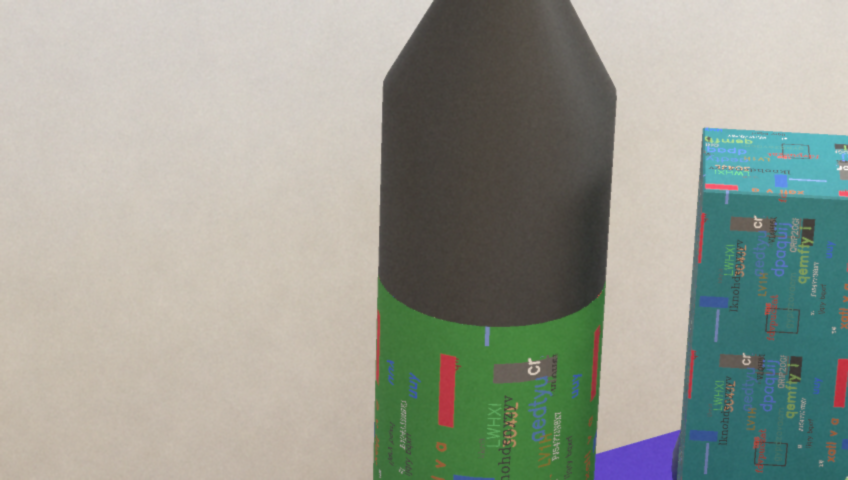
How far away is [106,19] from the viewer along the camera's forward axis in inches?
59.86

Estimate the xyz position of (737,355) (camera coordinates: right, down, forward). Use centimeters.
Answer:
(11.7, 4.3, 123.8)

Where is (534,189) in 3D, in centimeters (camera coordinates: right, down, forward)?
(4.1, -1.9, 121.1)

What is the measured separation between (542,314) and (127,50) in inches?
14.43

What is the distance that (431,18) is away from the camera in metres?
1.218

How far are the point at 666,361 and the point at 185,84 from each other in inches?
14.54

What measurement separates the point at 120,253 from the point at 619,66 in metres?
0.287

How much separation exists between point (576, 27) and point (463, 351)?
129 mm

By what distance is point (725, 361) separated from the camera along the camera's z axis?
123.9 centimetres

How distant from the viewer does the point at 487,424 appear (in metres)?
1.254

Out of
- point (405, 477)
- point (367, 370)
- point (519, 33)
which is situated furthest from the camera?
point (367, 370)

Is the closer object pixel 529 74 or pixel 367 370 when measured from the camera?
pixel 529 74

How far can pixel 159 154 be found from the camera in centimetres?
156.7

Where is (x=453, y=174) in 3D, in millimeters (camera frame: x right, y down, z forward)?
(11, -24, 1210)

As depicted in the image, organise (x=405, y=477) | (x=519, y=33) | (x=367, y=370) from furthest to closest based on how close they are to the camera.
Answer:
(x=367, y=370)
(x=405, y=477)
(x=519, y=33)

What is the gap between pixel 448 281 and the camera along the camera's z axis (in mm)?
1230

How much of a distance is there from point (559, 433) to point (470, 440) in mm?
35

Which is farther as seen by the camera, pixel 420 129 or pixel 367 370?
pixel 367 370

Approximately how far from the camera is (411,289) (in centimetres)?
124.2

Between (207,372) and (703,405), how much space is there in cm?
44.2

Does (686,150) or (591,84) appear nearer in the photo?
(591,84)

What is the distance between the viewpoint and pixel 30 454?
160.1 centimetres

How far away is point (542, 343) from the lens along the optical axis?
1243mm
